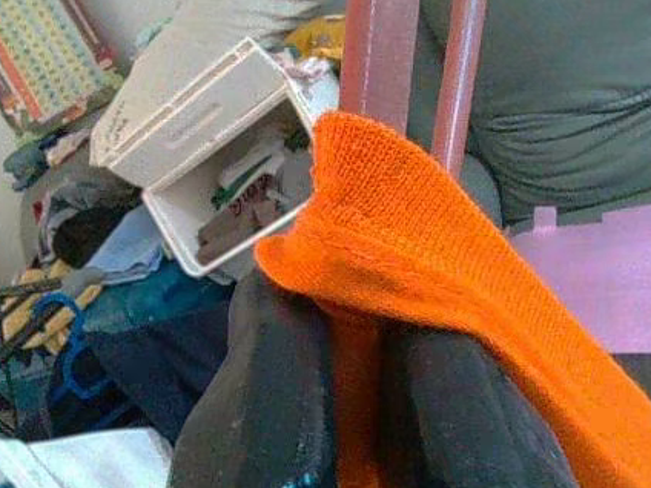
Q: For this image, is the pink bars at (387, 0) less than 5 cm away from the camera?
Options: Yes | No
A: No
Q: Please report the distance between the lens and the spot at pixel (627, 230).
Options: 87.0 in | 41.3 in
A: 41.3 in
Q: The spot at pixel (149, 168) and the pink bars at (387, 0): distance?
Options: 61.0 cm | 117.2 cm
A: 117.2 cm
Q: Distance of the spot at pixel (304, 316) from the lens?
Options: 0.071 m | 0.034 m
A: 0.071 m
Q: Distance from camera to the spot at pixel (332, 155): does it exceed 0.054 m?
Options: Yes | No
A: Yes
